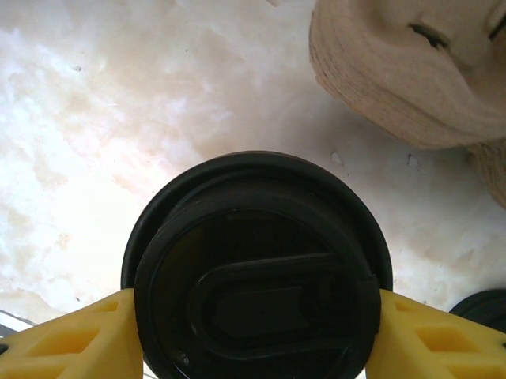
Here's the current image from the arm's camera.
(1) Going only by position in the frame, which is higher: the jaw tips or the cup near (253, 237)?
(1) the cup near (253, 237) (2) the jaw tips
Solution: (1) the cup near (253, 237)
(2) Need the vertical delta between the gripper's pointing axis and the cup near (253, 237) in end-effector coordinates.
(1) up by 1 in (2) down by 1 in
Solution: (1) up by 1 in
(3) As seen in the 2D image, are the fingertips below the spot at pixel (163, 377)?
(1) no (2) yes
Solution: (1) no
